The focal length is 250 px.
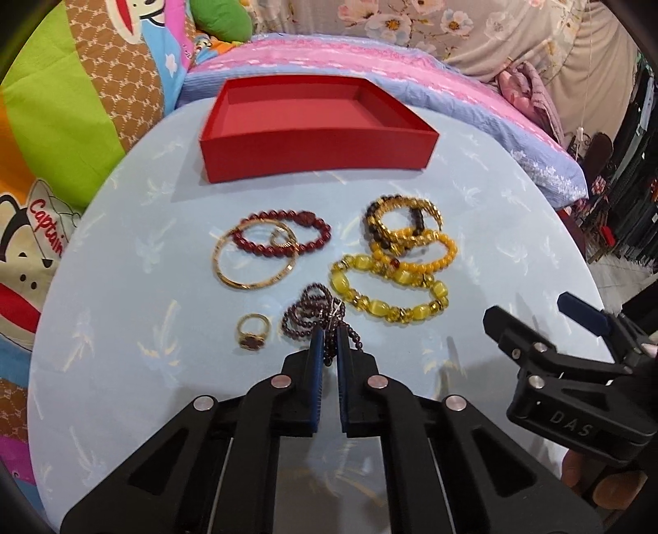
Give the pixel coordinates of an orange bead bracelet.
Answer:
(415,253)

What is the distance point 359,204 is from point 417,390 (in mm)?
158

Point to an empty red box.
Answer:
(313, 123)

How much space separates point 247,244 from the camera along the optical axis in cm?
17.7

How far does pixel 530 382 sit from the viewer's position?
6.2 cm

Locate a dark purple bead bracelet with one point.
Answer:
[311, 314]

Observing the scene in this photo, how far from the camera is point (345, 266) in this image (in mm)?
176

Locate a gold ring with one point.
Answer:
(252, 332)

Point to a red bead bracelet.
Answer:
(305,218)

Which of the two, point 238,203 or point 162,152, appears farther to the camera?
point 162,152

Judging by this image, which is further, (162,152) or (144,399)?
(162,152)

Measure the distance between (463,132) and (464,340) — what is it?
1.363ft

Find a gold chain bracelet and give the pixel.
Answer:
[401, 218]

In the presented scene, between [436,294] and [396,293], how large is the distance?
0.031m

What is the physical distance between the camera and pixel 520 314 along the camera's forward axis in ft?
0.570

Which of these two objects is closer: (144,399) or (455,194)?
(144,399)

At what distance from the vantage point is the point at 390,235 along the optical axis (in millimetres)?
186

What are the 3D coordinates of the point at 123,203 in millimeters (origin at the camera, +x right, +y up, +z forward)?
(-215, 67, 194)

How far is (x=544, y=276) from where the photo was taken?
20.2cm

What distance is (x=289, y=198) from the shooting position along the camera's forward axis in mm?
215

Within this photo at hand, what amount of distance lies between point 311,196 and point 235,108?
10.04 inches

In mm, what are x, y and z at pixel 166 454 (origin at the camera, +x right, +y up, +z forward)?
(-41, -47, 40)

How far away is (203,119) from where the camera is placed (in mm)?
306
